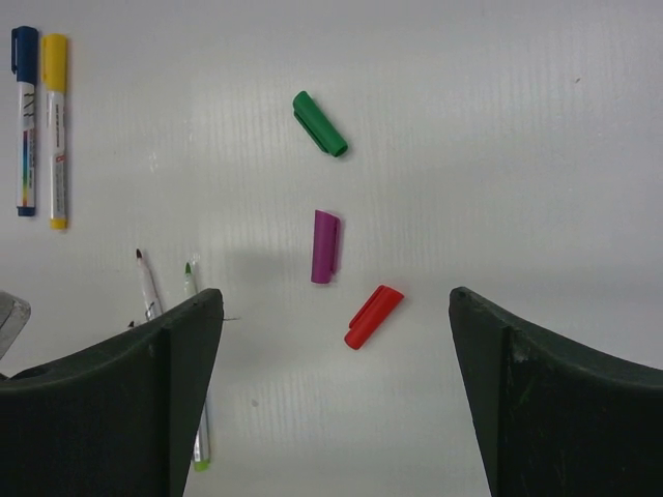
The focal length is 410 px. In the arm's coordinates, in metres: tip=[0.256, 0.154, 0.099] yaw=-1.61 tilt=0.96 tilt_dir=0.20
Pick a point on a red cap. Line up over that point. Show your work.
Red cap: at (385, 297)
Spot straight below the gripper: (382, 286)
Error right in the image ≈ 0.002 m
Error up in the image ≈ -0.007 m
Image right, in the arm's axes = (cos(yaw), sin(yaw)) = (cos(-1.61), sin(-1.61)) = (-0.039, -0.999)
Image up, in the arm's axes = (-sin(yaw), cos(yaw)) = (0.999, -0.039)
Move = error right · image right + error up · image up = 0.002 · (-0.039, -0.999) + (-0.007) · (0.999, -0.039) = (-0.007, -0.002) m
Target = tip + move = (0.256, 0.154) + (-0.007, -0.002) = (0.249, 0.152) m
Distance to move = √((-0.007)² + (-0.002)²) = 0.007 m
Already lined up (within 0.02 m)? 0.007 < 0.02, so yes
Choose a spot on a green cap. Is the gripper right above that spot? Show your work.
Green cap: at (309, 114)
Spot straight below the gripper: (382, 286)
Error right in the image ≈ -0.040 m
Error up in the image ≈ 0.098 m
Image right, in the arm's axes = (cos(yaw), sin(yaw)) = (cos(-1.61), sin(-1.61)) = (-0.039, -0.999)
Image up, in the arm's axes = (-sin(yaw), cos(yaw)) = (0.999, -0.039)
Move = error right · image right + error up · image up = -0.040 · (-0.039, -0.999) + 0.098 · (0.999, -0.039) = (0.099, 0.036) m
Target = tip + move = (0.256, 0.154) + (0.099, 0.036) = (0.355, 0.190) m
Distance to move = √(0.099² + 0.036²) = 0.105 m
Lined up (within 0.02 m)? 0.105 ≥ 0.02, so no
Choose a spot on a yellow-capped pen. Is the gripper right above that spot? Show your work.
Yellow-capped pen: at (54, 44)
Spot straight below the gripper: (382, 286)
Error right in the image ≈ -0.233 m
Error up in the image ≈ 0.171 m
Image right, in the arm's axes = (cos(yaw), sin(yaw)) = (cos(-1.61), sin(-1.61)) = (-0.039, -0.999)
Image up, in the arm's axes = (-sin(yaw), cos(yaw)) = (0.999, -0.039)
Move = error right · image right + error up · image up = -0.233 · (-0.039, -0.999) + 0.171 · (0.999, -0.039) = (0.180, 0.226) m
Target = tip + move = (0.256, 0.154) + (0.180, 0.226) = (0.436, 0.380) m
Distance to move = √(0.180² + 0.226²) = 0.289 m
Lined up (within 0.02 m)? 0.289 ≥ 0.02, so no
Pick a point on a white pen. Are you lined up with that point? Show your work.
White pen: at (152, 305)
Spot straight below the gripper: (382, 286)
Error right in the image ≈ -0.156 m
Error up in the image ≈ -0.015 m
Image right, in the arm's axes = (cos(yaw), sin(yaw)) = (cos(-1.61), sin(-1.61)) = (-0.039, -0.999)
Image up, in the arm's axes = (-sin(yaw), cos(yaw)) = (0.999, -0.039)
Move = error right · image right + error up · image up = -0.156 · (-0.039, -0.999) + (-0.015) · (0.999, -0.039) = (-0.009, 0.156) m
Target = tip + move = (0.256, 0.154) + (-0.009, 0.156) = (0.247, 0.310) m
Distance to move = √((-0.009)² + 0.156²) = 0.156 m
Lined up (within 0.02 m)? 0.156 ≥ 0.02, so no
